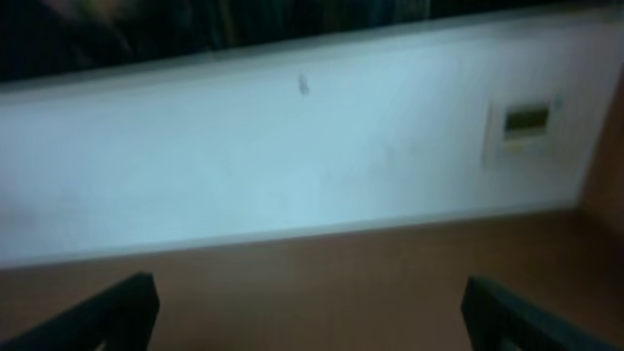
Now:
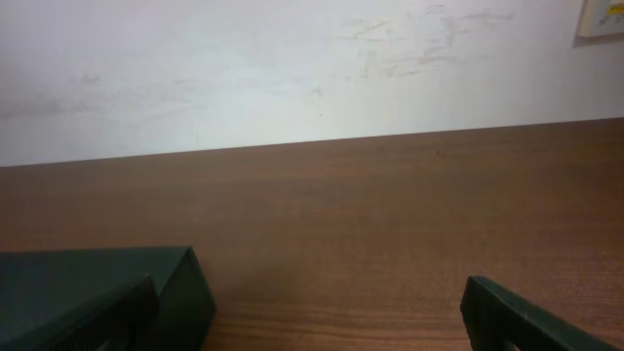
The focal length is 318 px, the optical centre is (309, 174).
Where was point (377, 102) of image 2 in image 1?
[333, 205]
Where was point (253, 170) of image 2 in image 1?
[229, 274]
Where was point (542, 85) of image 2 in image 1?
[460, 190]
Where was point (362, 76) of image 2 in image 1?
[319, 186]
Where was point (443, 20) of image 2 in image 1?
[382, 147]
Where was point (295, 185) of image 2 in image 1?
[269, 295]
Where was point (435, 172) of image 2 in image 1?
[381, 277]
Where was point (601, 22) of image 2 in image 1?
[495, 152]
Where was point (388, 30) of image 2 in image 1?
[339, 154]
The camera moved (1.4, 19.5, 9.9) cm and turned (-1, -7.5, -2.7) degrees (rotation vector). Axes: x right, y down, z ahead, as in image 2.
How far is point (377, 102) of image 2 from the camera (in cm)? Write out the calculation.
Match in image 1: (333, 205)
Lens distortion: small
With the camera's turn undone = (333, 205) rotated by (1, 7.5, 2.7) degrees = (374, 202)
Parallax in y = 202 - 102 = 100 px
Pixels from centre = 202 - 174 = 28 px
Depth = (focal length * move down - pixels from centre * move ahead) / parallax = (318 * 19.5 - 28 * 9.9) / 100 = (6201 - 277.2) / 100 = 5923.8 / 100 = 59.2 cm
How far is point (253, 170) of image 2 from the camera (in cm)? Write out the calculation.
Match in image 1: (229, 274)
Lens distortion: small
With the camera's turn undone = (229, 274) rotated by (1, 7.5, 2.7) degrees = (268, 263)
Parallax in y = 263 - 170 = 93 px
Pixels from centre = 263 - 174 = 89 px
Depth = (focal length * move down - pixels from centre * move ahead) / parallax = (318 * 19.5 - 89 * 9.9) / 93 = (6201 - 881.1) / 93 = 5319.9 / 93 = 57.2 cm
